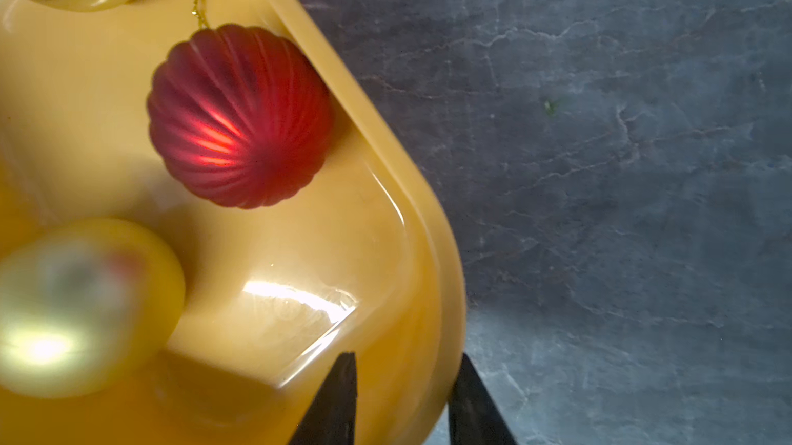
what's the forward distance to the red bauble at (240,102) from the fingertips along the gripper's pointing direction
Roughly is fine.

4 centimetres

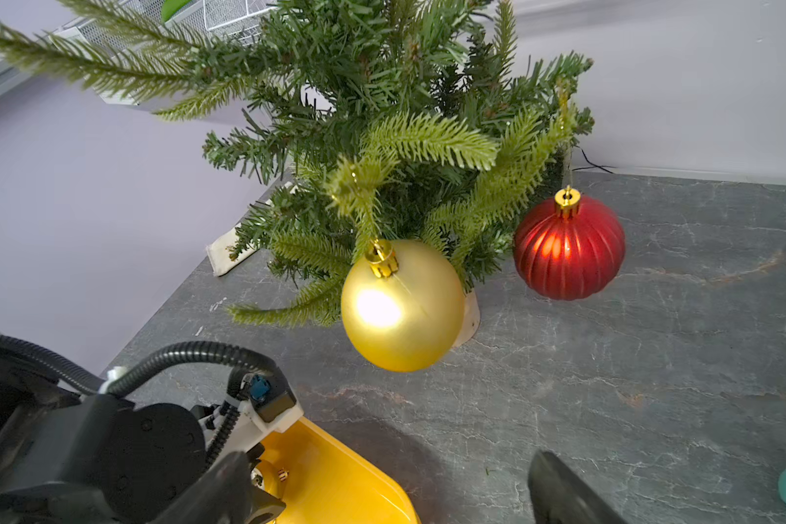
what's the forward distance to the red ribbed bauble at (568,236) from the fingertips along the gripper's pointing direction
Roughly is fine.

10 centimetres

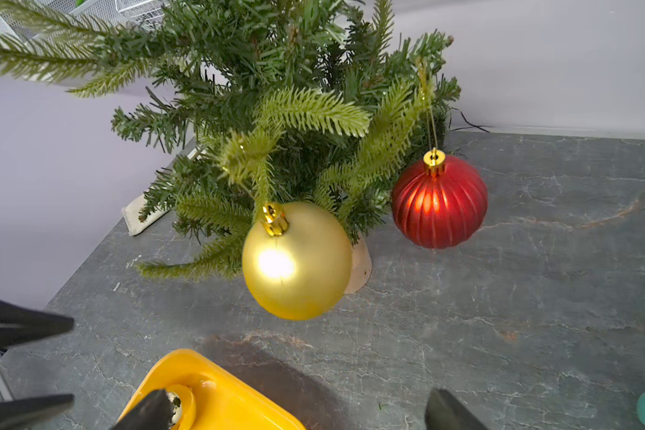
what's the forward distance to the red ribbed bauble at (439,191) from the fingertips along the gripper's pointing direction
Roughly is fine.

11 centimetres

